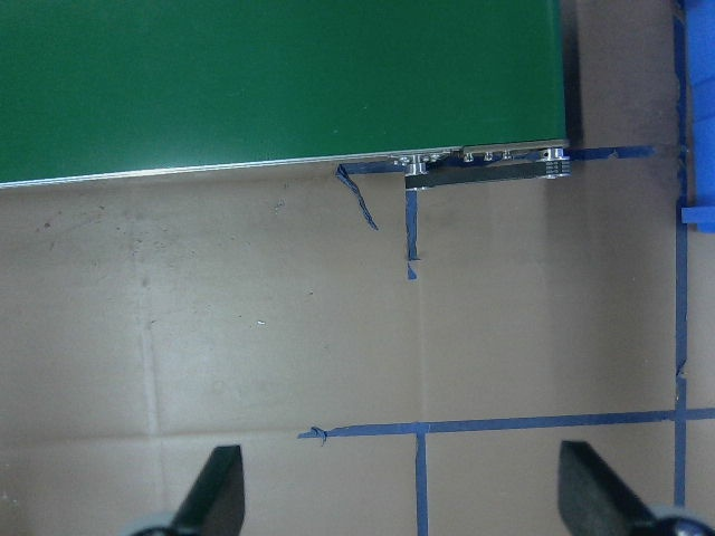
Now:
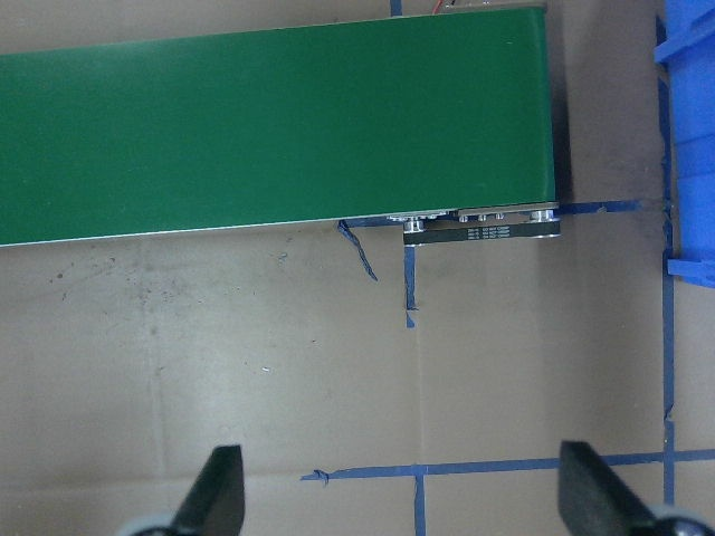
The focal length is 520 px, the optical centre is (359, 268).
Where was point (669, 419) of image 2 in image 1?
[681, 375]
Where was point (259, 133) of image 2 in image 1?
[253, 65]
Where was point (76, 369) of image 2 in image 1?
[65, 322]
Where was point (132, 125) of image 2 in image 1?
[119, 58]
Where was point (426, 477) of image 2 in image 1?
[428, 435]
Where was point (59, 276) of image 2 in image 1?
[46, 225]
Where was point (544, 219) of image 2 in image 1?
[554, 157]
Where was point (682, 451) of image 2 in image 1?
[694, 409]
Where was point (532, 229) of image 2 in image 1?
[541, 170]
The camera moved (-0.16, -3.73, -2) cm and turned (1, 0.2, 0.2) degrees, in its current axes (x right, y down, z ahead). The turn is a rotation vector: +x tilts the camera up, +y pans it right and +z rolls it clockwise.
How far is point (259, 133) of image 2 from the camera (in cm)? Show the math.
In image 1: (253, 65)
Lens distortion: small
Without the rotation = (253, 65) rotated by (-1, -0.2, -0.2) degrees = (251, 76)
Parallax in y = 76 - 133 = -57 px
Pixels from centre = 76 - 268 = -192 px
Depth = (focal length * move down - pixels from centre * move ahead) / parallax = (520 * (-3.73) - (-192) * (-2)) / (-57) = (-1939.6 - 384) / (-57) = -2323.6 / (-57) = 40.8 cm
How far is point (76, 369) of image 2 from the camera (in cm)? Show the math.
In image 1: (65, 322)
Lens distortion: small
Without the rotation = (65, 322) rotated by (-1, -0.2, -0.2) degrees = (62, 332)
Parallax in y = 332 - 369 = -37 px
Pixels from centre = 332 - 268 = 64 px
Depth = (focal length * move down - pixels from centre * move ahead) / parallax = (520 * (-3.73) - 64 * (-2)) / (-37) = (-1939.6 - (-128)) / (-37) = -1811.6 / (-37) = 49.0 cm
